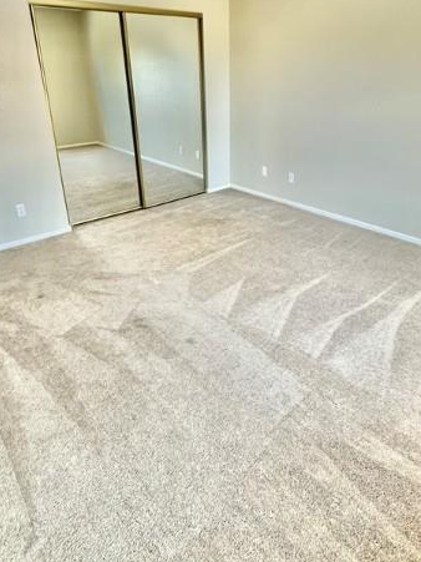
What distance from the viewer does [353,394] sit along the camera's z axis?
188 cm

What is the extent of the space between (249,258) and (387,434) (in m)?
1.70

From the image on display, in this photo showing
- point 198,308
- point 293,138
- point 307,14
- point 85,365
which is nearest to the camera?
point 85,365

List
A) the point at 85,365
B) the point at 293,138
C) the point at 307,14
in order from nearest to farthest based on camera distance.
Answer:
the point at 85,365, the point at 307,14, the point at 293,138

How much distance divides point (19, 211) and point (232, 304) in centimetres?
217

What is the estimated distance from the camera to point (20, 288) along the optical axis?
9.08 feet

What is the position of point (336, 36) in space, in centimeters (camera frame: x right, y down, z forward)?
(115, -223, 305)

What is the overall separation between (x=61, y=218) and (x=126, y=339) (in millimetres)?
1861

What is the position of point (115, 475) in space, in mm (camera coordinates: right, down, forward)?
(-369, 739, 1587)

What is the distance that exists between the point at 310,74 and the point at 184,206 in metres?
1.92

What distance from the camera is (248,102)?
408cm

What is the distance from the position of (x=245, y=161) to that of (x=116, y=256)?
2.19 metres

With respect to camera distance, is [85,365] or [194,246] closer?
[85,365]

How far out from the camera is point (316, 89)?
11.1ft

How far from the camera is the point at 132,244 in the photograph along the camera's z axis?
335 centimetres

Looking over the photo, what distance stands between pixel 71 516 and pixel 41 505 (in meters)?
0.13

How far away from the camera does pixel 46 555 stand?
4.49ft

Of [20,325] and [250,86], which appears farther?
[250,86]

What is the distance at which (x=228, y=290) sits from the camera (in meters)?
2.68

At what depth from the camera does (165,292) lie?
2.69m

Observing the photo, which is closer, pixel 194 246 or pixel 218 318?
pixel 218 318

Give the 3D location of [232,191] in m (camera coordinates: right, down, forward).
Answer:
(0.29, -1.19, 4.64)

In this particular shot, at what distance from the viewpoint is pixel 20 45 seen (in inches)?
110
